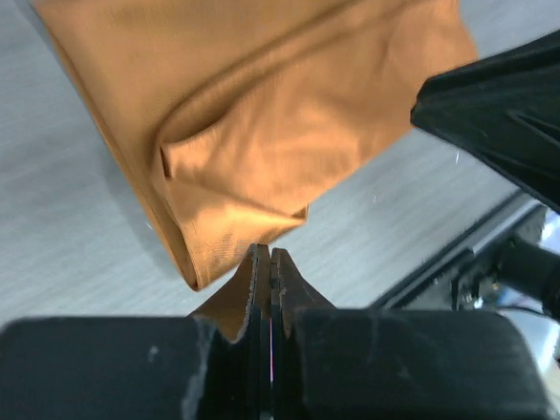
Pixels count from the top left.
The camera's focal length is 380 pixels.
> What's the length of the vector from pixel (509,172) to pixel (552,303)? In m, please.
0.342
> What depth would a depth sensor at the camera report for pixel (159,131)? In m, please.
0.185
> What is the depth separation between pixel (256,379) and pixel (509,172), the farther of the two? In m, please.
0.098
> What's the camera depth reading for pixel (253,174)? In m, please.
0.222
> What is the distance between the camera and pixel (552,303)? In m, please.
0.408
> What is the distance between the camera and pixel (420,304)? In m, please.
0.407
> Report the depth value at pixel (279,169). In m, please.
0.230
